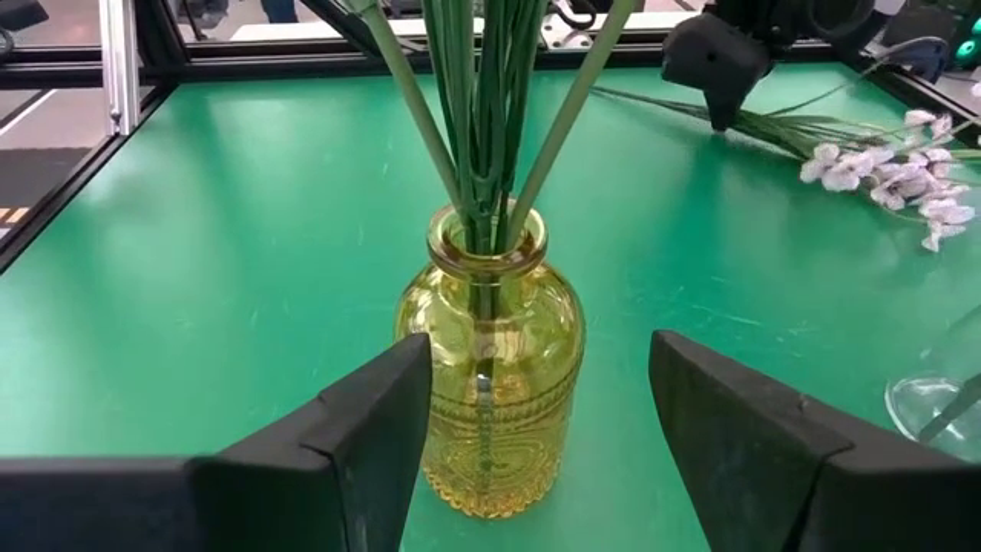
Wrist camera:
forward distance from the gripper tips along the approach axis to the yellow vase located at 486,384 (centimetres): 2.4
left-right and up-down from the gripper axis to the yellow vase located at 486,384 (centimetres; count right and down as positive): [-1.2, 2.1]
